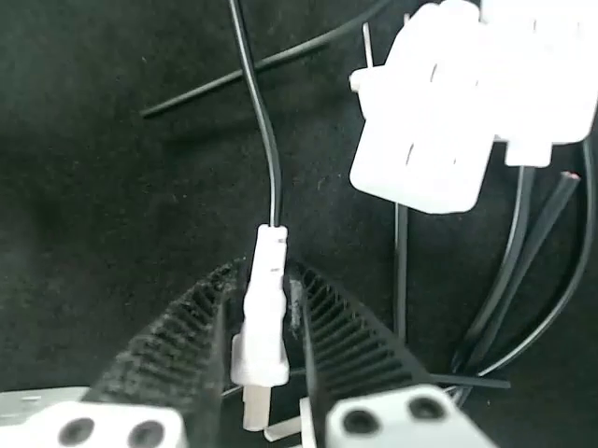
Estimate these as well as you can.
### Which one is closer to the lens, point (404, 17) or the white two-prong plug seen at (263, 322), in this image?
Going with the white two-prong plug seen at (263, 322).

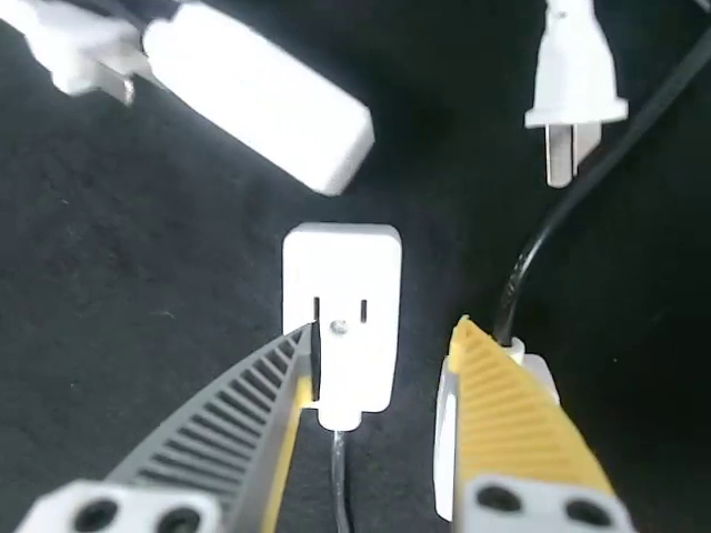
### Which one is closer to the lens, point (138, 501) or the white outlet socket seen at (340, 311), in this image?
Going with point (138, 501).

